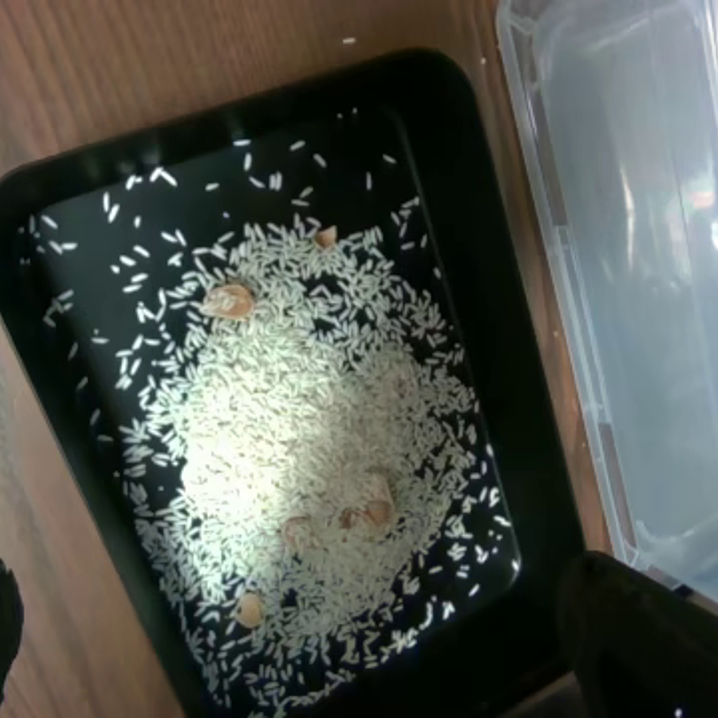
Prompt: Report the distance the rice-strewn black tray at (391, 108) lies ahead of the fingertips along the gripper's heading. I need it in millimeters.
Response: about 224 mm

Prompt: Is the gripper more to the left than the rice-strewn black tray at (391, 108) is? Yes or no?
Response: yes

